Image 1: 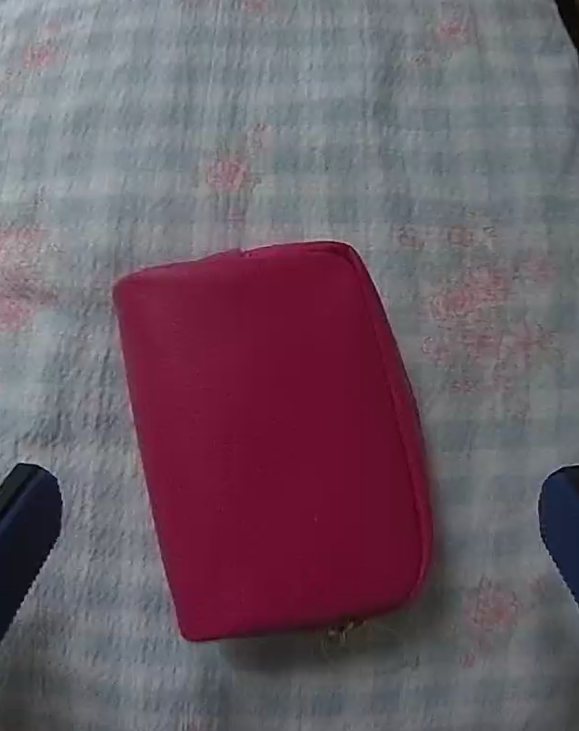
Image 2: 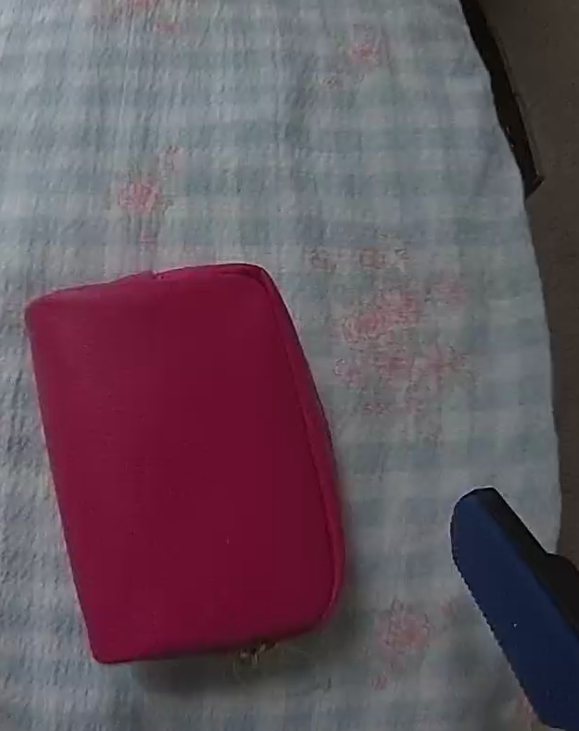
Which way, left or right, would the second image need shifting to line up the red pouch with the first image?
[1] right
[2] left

1

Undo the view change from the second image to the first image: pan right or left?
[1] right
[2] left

1

